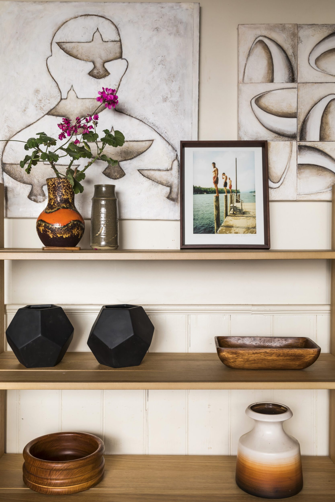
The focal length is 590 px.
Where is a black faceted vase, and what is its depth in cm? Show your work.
Position in the image: (121, 336)
Edge pixels: (99, 362), (142, 307)
Apparent span = sqrt((142 - 99)^2 + (362 - 307)^2) = 70 px
Actual span ≈ 19.6 cm
Distance from the camera = focal length * actual span / apparent span = 590 * 19.6 / 70 = 165.2 cm
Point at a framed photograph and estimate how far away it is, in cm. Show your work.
Position in the image: (224, 194)
Edge pixels: (222, 141), (225, 247)
Apparent span = sqrt((225 - 222)^2 + (247 - 141)^2) = 106 px
Actual span ≈ 32.6 cm
Distance from the camera = focal length * actual span / apparent span = 590 * 32.6 / 106 = 181.5 cm
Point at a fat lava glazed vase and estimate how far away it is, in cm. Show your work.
Position in the image: (268, 455)
Edge pixels: (265, 402), (271, 498)
Apparent span = sqrt((271 - 265)^2 + (498 - 402)^2) = 96 px
Actual span ≈ 26.3 cm
Distance from the camera = focal length * actual span / apparent span = 590 * 26.3 / 96 = 161.6 cm
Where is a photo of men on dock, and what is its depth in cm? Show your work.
Position in the image: (224, 192)
Edge pixels: (223, 151), (225, 233)
Apparent span = sqrt((225 - 223)^2 + (233 - 151)^2) = 82 px
Actual span ≈ 25.2 cm
Distance from the camera = focal length * actual span / apparent span = 590 * 25.2 / 82 = 181.3 cm
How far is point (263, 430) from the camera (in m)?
1.620
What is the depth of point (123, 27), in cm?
179.8
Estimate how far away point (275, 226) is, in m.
1.830
